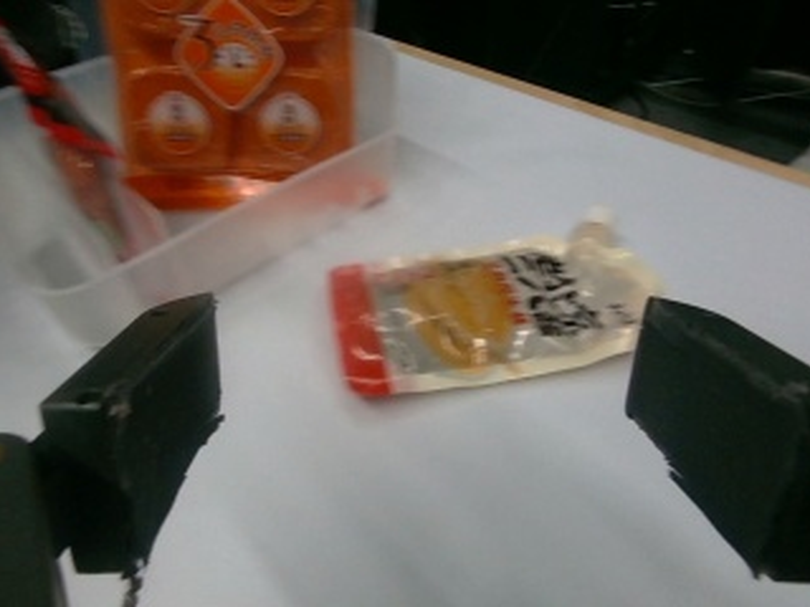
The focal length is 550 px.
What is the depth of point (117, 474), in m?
0.06
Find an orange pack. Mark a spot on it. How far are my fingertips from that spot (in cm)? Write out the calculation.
Where the fingertips would meet: at (411, 334), depth ≈ 11.2 cm
Orange pack: at (234, 67), depth ≈ 32.5 cm
Forward = object depth - fingertip depth = 32.5 - 11.2 = 21.3 cm
Right of the fingertips ≈ -8.8 cm
Down from the fingertips ≈ -14.6 cm
Straight-line distance = √(forward² + right² + down²) = √(21.3² + (-8.8)² + (-14.6)²) = 27.3 cm
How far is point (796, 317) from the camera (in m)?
0.27
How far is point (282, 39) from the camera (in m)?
0.32
